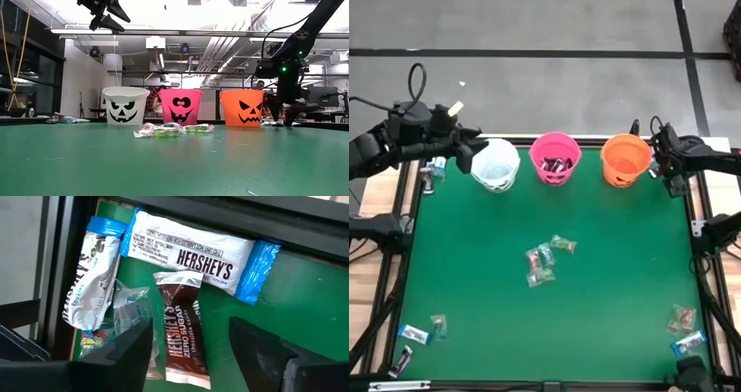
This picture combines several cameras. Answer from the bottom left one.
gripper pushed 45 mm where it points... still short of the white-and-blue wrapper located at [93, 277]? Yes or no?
No.
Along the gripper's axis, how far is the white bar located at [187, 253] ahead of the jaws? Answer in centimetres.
0.8
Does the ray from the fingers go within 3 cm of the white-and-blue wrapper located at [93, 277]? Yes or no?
No.
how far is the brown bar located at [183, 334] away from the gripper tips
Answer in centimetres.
1.0
